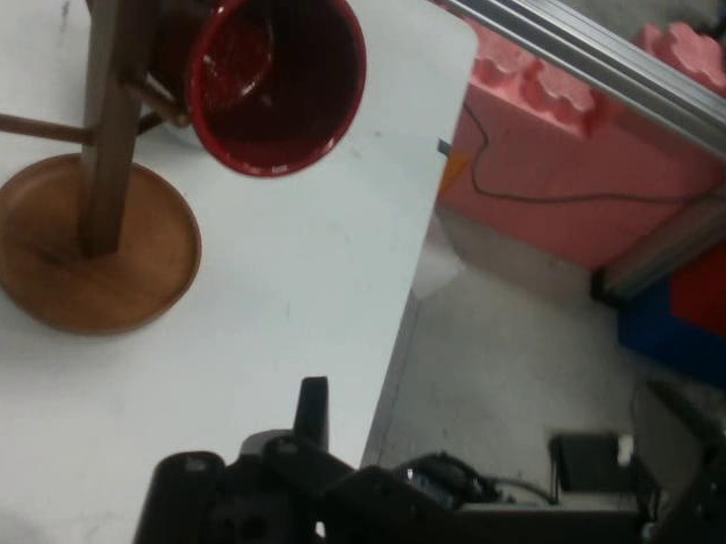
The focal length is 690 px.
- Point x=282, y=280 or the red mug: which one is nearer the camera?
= red mug
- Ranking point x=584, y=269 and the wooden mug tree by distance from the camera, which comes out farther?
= point x=584, y=269
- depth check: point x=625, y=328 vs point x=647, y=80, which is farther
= point x=625, y=328
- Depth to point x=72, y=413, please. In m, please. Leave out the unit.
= 0.464
